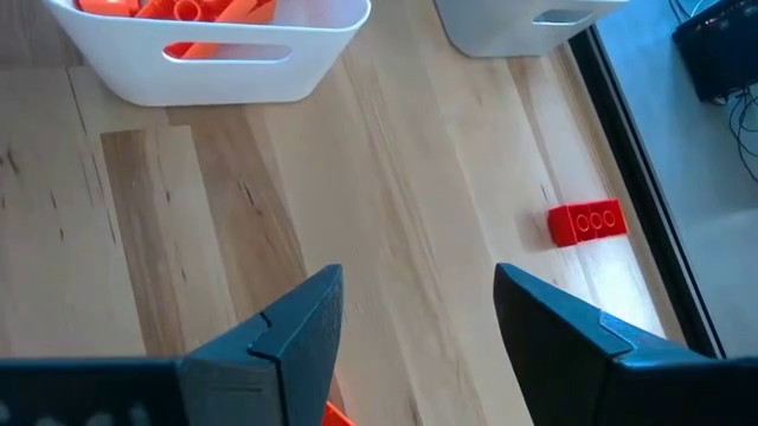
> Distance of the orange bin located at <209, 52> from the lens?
18.4 cm
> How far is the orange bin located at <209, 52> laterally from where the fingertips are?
left 9.6 cm
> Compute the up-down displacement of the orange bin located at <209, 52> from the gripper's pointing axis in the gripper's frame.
up 6.4 cm
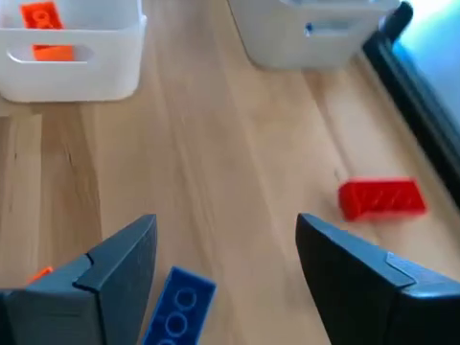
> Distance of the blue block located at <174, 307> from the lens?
19.7 cm
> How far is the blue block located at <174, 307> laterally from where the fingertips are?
left 2.7 cm
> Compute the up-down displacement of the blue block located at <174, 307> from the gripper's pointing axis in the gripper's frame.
down 9.4 cm
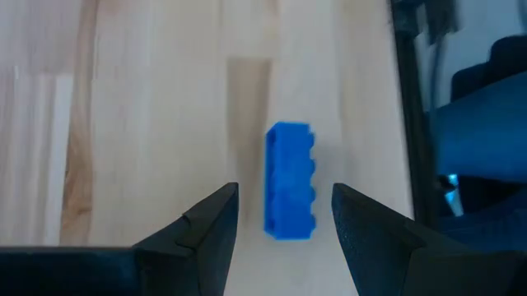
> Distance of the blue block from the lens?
14.7 cm
